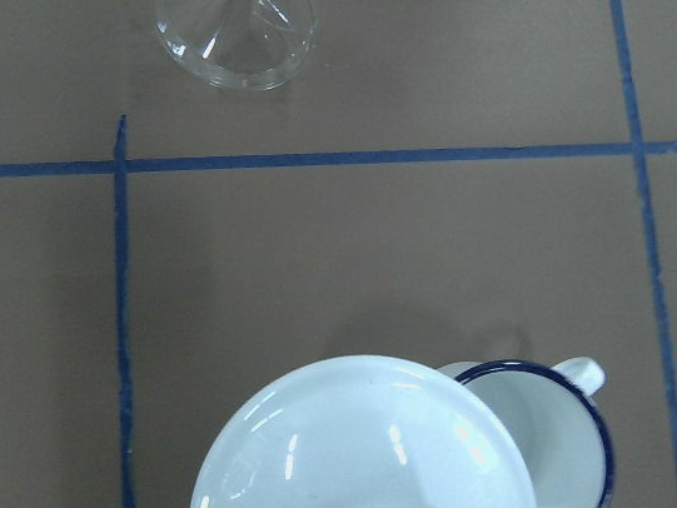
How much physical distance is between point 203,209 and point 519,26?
27.9 cm

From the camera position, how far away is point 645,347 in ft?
1.378

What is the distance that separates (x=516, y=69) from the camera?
0.445 m

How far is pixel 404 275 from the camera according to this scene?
42.3 cm

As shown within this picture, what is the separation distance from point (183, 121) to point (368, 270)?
177mm

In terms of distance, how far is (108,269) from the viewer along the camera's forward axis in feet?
1.371

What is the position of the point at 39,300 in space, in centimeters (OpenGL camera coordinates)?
(-21.3, -3.3, -41.3)

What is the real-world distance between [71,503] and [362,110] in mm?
346

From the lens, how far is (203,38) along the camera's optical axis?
0.445 m

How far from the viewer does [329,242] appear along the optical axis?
425 mm

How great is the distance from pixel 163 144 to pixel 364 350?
0.212 meters

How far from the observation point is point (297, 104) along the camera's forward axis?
43.8cm

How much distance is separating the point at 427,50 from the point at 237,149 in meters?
0.164

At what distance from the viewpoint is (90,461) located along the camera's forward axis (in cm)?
40.1

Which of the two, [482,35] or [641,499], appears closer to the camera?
[641,499]

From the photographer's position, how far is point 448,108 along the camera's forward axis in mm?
440

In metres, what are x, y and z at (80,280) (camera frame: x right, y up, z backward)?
(-0.185, -0.019, -0.416)

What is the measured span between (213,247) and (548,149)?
0.260m

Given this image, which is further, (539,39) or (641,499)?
(539,39)

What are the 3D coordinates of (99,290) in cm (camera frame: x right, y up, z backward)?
(-17.1, -2.6, -41.6)
